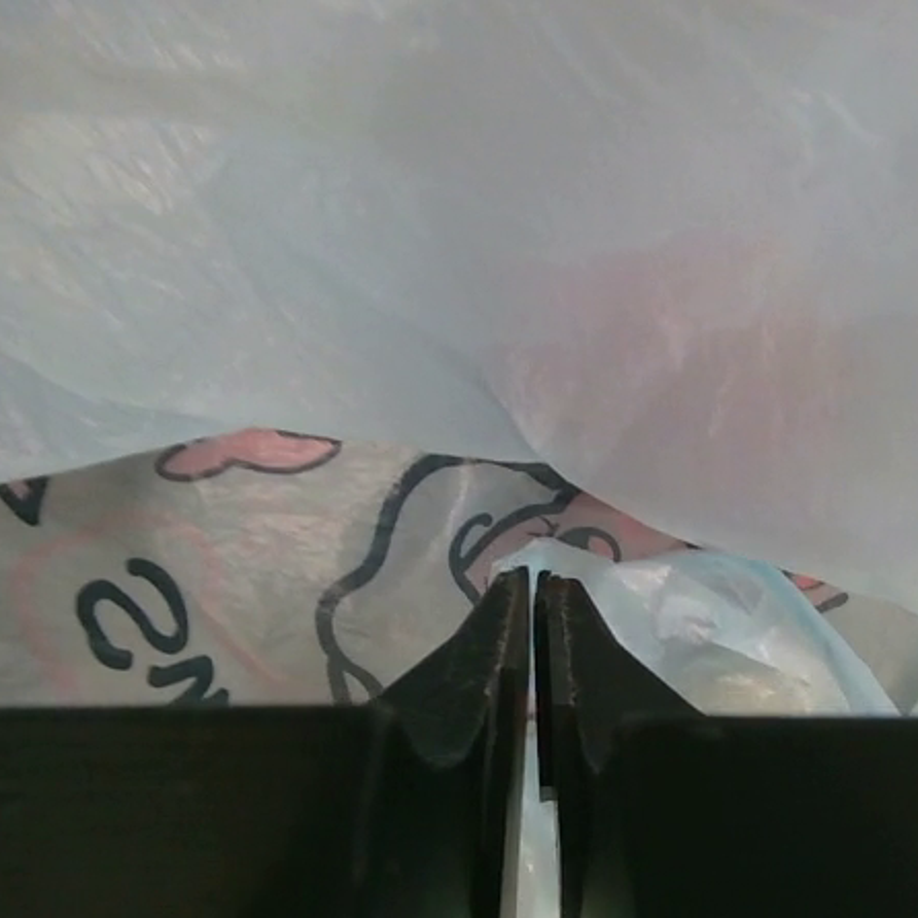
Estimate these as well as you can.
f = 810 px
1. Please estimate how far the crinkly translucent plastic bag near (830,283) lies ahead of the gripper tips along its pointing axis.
approximately 115 mm
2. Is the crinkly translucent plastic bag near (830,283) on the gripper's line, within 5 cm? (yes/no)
no
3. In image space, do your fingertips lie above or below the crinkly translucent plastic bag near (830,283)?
below
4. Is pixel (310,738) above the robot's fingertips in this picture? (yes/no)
no
